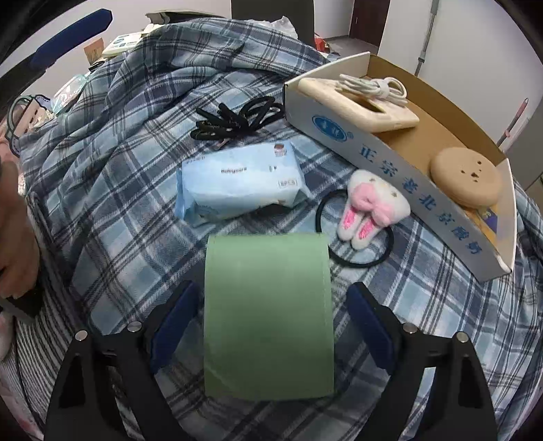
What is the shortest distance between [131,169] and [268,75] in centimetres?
18.8

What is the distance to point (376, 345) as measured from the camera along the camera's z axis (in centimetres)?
6.9

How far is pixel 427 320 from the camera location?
0.104 meters

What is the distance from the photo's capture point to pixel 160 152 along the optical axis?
0.167 metres

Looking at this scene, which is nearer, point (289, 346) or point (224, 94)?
point (289, 346)

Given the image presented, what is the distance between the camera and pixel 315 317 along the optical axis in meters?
0.096

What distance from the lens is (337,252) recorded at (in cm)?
12.5

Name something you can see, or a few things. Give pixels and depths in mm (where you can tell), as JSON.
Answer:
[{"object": "plush bunny hair tie", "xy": [367, 209]}, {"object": "blue wipes pack", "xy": [237, 182], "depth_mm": 116}, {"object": "green cloth", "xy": [268, 315], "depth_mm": 97}, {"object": "cardboard box", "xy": [339, 133], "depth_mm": 142}]

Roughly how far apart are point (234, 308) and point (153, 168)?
13.6cm

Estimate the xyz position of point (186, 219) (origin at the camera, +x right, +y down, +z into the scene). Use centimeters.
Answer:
(-5.1, -0.1, 12.0)

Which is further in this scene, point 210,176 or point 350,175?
point 350,175

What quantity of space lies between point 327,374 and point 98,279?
165mm

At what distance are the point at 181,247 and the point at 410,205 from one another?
16.7cm

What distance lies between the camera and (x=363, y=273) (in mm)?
120

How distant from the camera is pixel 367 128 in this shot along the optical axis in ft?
0.384

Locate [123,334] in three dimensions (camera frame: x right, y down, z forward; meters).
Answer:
(-0.058, 0.044, 0.059)

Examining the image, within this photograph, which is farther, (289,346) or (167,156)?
(167,156)

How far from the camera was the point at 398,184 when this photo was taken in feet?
0.435
